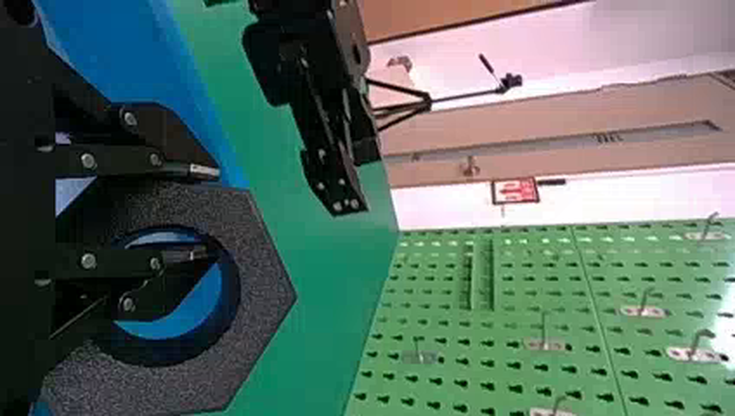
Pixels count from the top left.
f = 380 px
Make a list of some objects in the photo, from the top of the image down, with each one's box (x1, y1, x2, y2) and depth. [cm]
1. red and white sign: [492, 179, 539, 205]; 144.7 cm
2. green pegboard: [345, 220, 735, 416]; 76.1 cm
3. metal pegboard hook: [621, 286, 667, 317]; 77.5 cm
4. metal pegboard hook: [525, 310, 567, 350]; 76.3 cm
5. metal pegboard hook: [667, 329, 723, 364]; 67.8 cm
6. metal pegboard hook: [402, 336, 439, 364]; 80.8 cm

